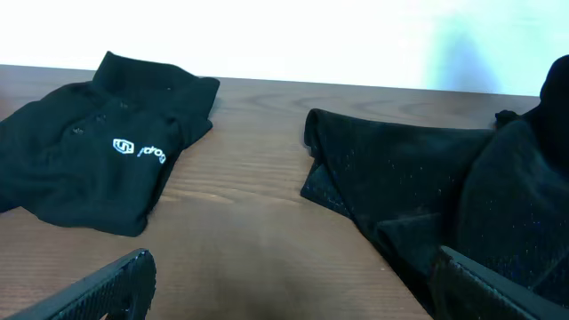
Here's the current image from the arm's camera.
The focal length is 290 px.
Looking down the gripper's axis, the fingertips are behind the black fabric garment at <93, 140> by 23.1 centimeters.
Compared with the fingertips, the black fabric garment at <93, 140> sits off to the side by 22.0 centimeters to the left.
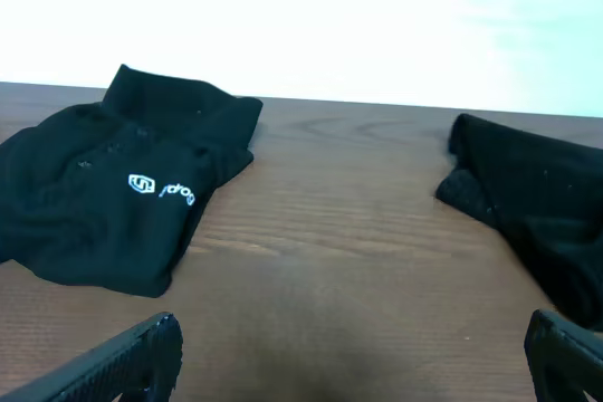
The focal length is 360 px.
Looking down the gripper's axis, the fingertips are behind the black fabric garment at <104, 178> by 22.9 centimeters.
Compared with the fingertips, the black fabric garment at <104, 178> sits off to the side by 21.9 centimeters to the left.
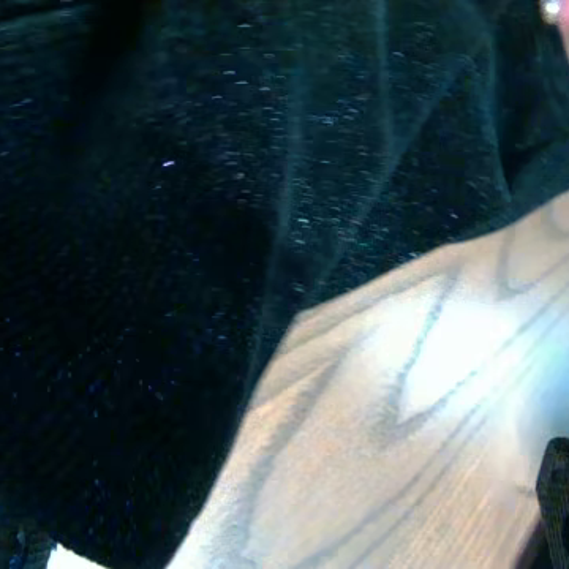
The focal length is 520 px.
Looking down the gripper's axis, the fingertips are behind the black fabric garment at <103, 182> by 5.4 centimeters.
Compared with the fingertips, the black fabric garment at <103, 182> sits off to the side by 4.6 centimeters to the left.
